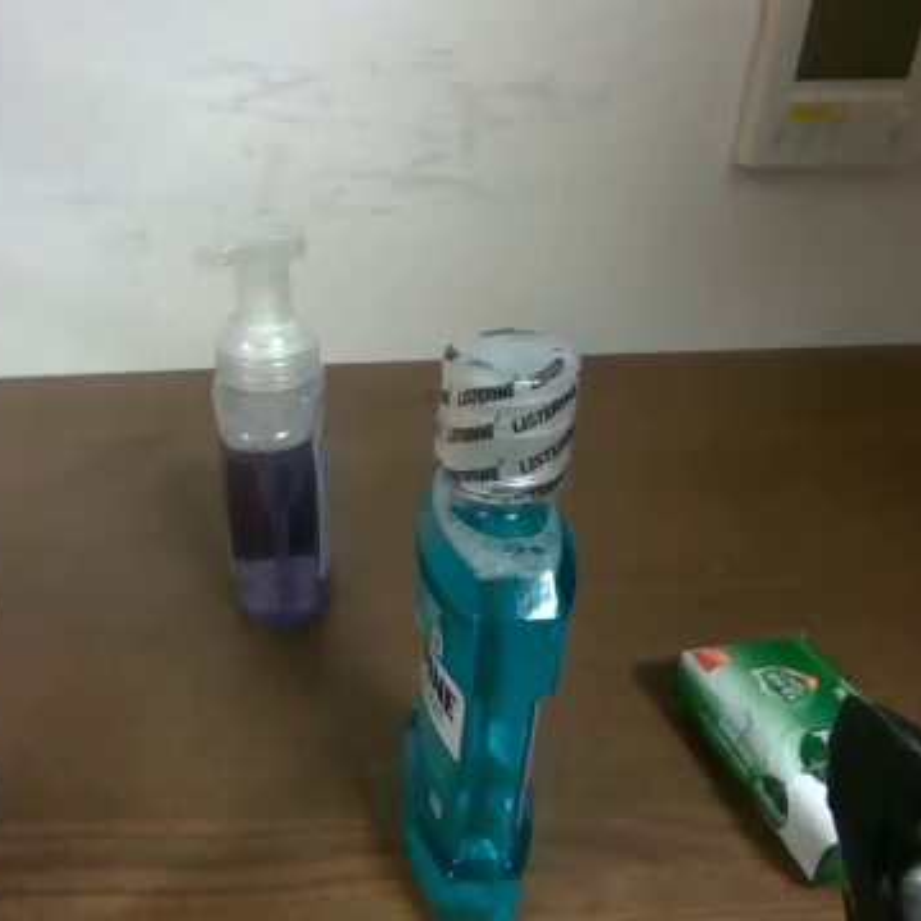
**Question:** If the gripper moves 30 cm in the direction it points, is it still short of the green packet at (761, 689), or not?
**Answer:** no

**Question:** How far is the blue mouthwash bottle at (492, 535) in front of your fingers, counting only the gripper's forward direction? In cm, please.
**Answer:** 9.4 cm

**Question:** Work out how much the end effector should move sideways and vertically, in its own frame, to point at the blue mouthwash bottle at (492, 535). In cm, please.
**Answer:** right by 2.9 cm, down by 2.4 cm

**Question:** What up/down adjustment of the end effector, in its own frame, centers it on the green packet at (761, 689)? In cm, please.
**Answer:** down by 12.5 cm

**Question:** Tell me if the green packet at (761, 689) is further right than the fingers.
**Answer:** yes

